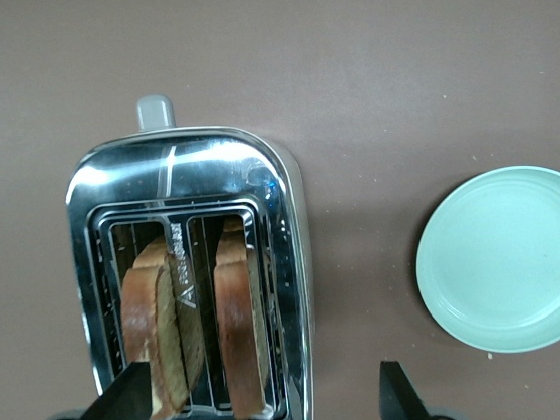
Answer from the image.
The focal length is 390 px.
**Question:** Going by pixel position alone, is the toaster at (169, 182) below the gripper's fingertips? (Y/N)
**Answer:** N

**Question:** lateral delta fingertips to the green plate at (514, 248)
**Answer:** 24.9 centimeters right

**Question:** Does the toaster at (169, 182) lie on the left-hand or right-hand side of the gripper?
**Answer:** left

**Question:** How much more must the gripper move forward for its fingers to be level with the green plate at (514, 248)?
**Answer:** 25.2 centimeters

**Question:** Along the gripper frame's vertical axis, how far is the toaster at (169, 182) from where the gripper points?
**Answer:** 8.0 centimeters up

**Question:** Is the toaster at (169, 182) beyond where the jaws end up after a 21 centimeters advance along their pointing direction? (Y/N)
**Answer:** N

